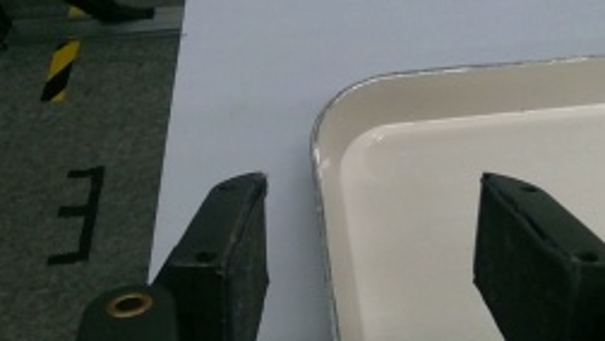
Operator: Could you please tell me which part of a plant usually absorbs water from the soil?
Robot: The roots
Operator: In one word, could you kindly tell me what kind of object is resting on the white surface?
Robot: Tray
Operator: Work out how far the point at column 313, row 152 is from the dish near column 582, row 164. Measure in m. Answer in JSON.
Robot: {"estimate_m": 0.091}
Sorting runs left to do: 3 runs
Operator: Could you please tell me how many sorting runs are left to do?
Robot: 3 runs
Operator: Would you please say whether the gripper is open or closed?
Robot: It is open
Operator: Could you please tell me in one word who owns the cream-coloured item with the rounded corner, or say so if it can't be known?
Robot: Unknown
